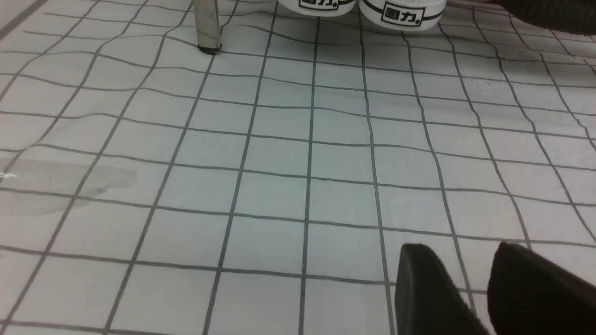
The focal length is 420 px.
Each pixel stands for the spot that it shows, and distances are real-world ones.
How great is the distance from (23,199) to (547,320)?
0.277 metres

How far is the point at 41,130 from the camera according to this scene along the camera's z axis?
11.91 inches

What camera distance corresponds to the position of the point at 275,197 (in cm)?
27.6

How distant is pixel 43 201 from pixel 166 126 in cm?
9.8

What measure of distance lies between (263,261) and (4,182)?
17.2 cm

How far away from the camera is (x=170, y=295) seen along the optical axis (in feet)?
0.729

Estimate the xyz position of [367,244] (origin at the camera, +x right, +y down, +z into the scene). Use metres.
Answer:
(0.041, 0.044, 0.257)

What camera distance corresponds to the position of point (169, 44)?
400 mm

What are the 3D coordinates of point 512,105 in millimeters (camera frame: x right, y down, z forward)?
(190, -60, 378)

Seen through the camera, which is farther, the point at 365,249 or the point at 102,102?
the point at 102,102

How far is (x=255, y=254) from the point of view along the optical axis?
0.244m

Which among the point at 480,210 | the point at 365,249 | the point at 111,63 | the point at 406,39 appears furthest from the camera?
the point at 406,39

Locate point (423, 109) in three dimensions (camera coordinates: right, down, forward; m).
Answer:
(0.107, -0.055, 0.363)

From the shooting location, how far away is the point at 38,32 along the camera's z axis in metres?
0.399

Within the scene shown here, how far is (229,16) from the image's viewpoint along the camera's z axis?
451mm

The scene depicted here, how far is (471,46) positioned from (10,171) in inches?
17.02

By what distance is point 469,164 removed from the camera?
0.317 metres

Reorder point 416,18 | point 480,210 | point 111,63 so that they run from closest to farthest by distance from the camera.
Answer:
point 480,210 < point 416,18 < point 111,63

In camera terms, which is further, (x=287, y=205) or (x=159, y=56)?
(x=159, y=56)

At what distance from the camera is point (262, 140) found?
316mm

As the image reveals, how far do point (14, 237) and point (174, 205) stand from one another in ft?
0.288

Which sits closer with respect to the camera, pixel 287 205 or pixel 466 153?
pixel 287 205

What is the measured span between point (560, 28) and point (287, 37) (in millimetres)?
239
